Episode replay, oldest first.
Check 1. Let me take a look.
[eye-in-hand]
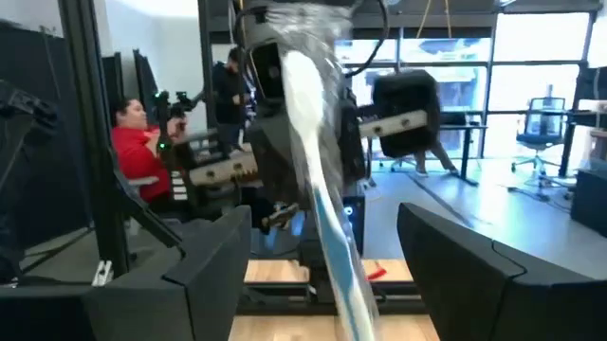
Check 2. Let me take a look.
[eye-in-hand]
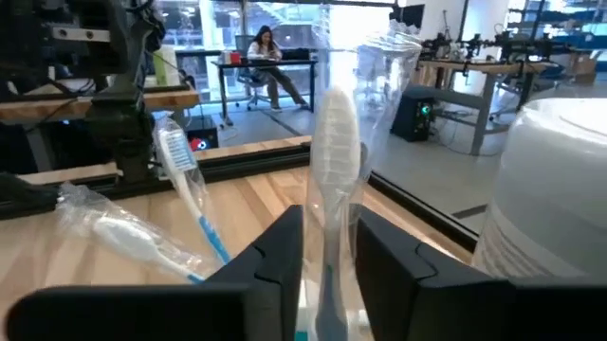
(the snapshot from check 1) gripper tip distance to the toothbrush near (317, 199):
0.03 m
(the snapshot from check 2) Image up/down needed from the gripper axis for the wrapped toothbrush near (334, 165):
Up
